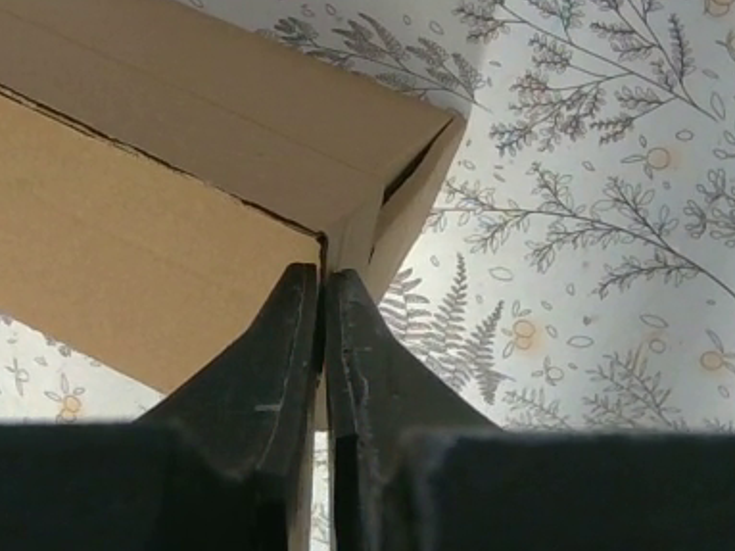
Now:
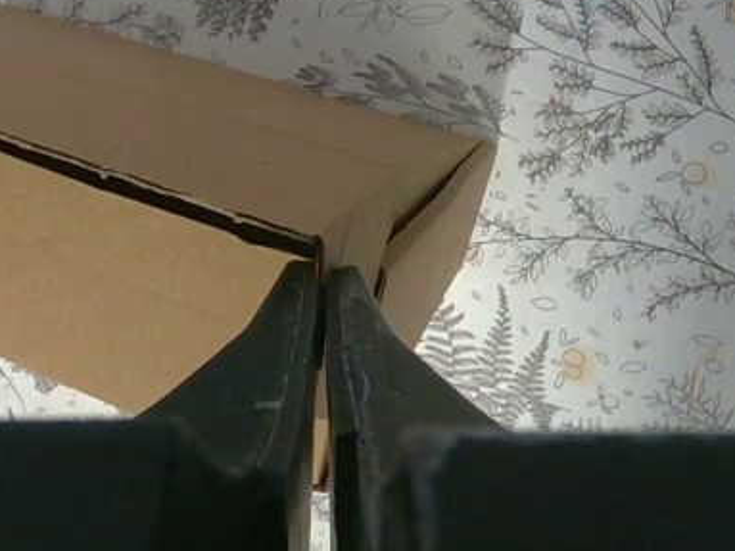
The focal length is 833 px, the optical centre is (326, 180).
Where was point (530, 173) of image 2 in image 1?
[500, 145]
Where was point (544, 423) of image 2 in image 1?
[489, 391]
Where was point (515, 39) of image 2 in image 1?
[498, 10]
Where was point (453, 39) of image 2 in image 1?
[437, 4]
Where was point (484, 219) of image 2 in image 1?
[450, 187]
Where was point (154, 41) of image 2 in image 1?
out of view
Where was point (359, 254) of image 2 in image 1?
moved
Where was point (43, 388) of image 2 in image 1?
out of view
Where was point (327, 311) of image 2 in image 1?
on the gripper
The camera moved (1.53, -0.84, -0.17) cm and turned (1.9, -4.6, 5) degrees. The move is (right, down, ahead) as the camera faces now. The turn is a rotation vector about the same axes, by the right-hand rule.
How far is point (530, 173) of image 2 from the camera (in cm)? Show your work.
Match in image 1: (500, 145)
Lens distortion: small
Without the rotation = (500, 145) rotated by (-1.9, 4.6, -5) degrees = (568, 154)
Shift in x = 568 - 530 = 38 px
Pixels from centre = 568 - 326 = 242 px
Depth = (focal length * move right - pixels from centre * move ahead) / shift = (833 * 1.53 - 242 * (-0.17)) / 38 = (1274.49 - (-41.14)) / 38 = 1315.63 / 38 = 34.6 cm
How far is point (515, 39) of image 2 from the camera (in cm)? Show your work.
Match in image 1: (498, 10)
Lens distortion: small
Without the rotation = (498, 10) rotated by (-1.9, 4.6, -5) degrees = (553, 18)
Shift in x = 553 - 515 = 38 px
Pixels from centre = 553 - 326 = 227 px
Depth = (focal length * move right - pixels from centre * move ahead) / shift = (833 * 1.53 - 227 * (-0.17)) / 38 = (1274.49 - (-38.59)) / 38 = 1313.08 / 38 = 34.6 cm
